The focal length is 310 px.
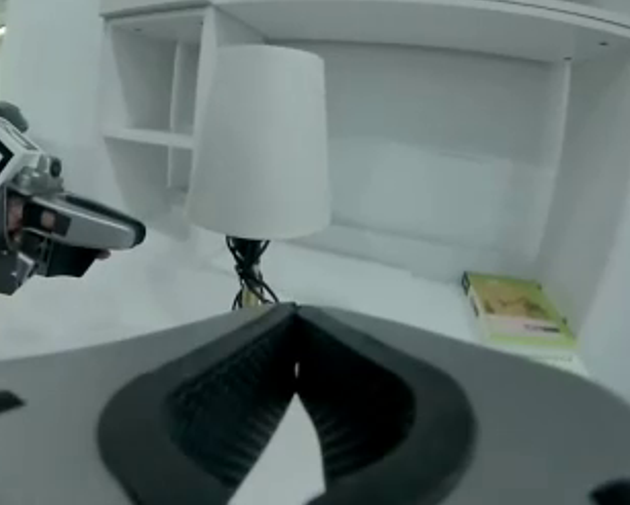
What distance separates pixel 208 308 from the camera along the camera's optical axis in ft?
1.693

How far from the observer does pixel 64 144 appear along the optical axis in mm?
851

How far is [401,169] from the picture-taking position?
2.146 ft

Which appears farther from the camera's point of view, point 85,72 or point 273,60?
point 85,72

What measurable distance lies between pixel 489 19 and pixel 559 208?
0.420 m

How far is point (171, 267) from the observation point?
1.992ft

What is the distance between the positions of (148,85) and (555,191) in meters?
0.994

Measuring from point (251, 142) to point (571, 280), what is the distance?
602mm

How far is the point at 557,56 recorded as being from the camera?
434 millimetres

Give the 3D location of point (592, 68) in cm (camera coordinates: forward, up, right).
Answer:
(39.8, 30.5, 53.9)

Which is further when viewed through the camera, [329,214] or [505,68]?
[505,68]

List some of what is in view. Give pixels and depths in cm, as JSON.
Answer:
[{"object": "lamp", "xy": [261, 138], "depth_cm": 25.4}]

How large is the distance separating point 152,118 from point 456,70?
0.753 meters

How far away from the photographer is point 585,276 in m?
0.453

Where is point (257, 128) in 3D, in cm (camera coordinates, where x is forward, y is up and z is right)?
(25.1, 10.6, -5.1)

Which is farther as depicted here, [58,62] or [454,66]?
[58,62]

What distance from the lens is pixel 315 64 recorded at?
0.815 ft

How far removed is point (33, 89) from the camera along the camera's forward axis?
81.3 cm
